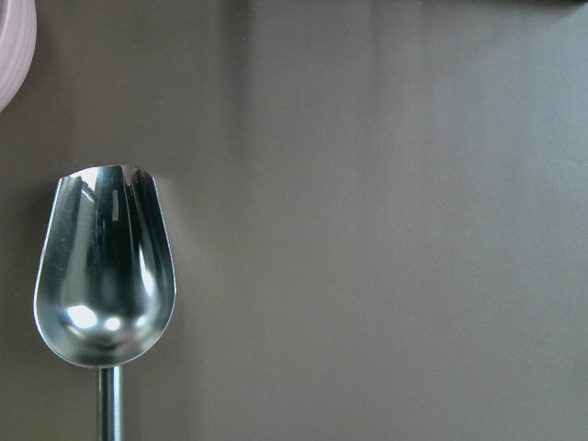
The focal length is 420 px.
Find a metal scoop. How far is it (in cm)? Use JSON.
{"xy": [105, 275], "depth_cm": 31.7}
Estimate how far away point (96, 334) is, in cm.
30.9
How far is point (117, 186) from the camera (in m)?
0.328
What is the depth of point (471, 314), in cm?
37.6
